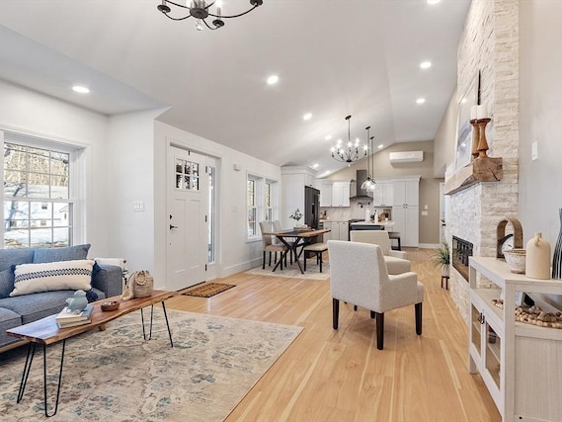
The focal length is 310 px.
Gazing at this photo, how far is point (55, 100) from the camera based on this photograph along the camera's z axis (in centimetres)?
376

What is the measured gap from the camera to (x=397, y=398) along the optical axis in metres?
1.88

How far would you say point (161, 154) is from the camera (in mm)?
4250

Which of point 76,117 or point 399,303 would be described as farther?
point 76,117

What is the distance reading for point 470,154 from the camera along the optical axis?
315 cm

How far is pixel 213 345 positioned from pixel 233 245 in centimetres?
324

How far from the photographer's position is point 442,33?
13.2 feet

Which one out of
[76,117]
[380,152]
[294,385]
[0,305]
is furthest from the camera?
[380,152]

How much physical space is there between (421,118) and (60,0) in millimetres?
7544

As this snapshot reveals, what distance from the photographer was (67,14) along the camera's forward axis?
2453mm

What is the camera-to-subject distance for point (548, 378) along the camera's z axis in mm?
1366

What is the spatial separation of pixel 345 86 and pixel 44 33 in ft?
13.2

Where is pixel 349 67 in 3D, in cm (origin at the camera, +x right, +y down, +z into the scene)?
(103, -215, 460)

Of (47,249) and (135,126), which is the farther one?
(135,126)

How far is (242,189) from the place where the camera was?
615cm

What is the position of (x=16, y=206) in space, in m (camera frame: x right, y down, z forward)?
(-2.88, -0.05, 3.47)

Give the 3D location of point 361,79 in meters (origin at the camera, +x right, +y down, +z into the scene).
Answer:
(1.34, -2.19, 5.11)

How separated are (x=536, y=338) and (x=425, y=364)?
108cm

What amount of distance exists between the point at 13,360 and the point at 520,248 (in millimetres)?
3720

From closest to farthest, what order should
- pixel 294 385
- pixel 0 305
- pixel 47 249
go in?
pixel 294 385, pixel 0 305, pixel 47 249

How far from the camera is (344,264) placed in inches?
114

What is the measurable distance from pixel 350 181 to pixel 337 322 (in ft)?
25.9
